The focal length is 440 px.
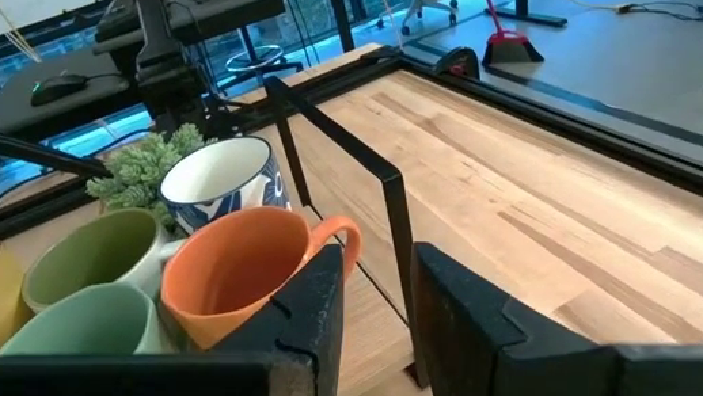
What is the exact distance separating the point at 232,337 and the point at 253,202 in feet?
0.767

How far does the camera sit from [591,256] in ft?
1.212

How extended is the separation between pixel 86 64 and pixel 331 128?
1.102 metres

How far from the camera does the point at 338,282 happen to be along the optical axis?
0.275 ft

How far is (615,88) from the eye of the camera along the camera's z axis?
2.282 m

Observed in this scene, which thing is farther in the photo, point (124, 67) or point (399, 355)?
point (124, 67)

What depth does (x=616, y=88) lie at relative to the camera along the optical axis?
7.477 ft

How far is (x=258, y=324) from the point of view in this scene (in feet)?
0.215

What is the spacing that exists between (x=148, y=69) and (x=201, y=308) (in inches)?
17.99

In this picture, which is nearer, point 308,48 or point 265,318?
point 265,318

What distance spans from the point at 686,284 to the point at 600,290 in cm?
5.8

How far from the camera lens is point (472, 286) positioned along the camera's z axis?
0.082m

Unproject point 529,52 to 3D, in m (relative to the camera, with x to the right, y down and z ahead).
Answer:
(1.104, -0.905, 2.729)

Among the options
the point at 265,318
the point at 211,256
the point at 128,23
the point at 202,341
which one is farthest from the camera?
the point at 128,23

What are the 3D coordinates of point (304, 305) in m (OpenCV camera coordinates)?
(-0.008, 0.018, 0.073)

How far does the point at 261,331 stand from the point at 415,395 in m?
0.278

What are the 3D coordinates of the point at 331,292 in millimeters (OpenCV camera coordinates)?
(-4, 17, 78)

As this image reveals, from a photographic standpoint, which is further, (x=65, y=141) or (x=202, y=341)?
(x=65, y=141)

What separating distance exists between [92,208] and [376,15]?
3348 millimetres

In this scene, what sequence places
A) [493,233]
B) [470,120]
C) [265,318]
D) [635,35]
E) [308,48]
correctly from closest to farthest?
[265,318] < [493,233] < [470,120] < [635,35] < [308,48]

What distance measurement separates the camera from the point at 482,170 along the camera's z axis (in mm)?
495

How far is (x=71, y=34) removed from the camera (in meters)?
2.828

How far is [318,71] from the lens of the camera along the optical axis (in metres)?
0.850
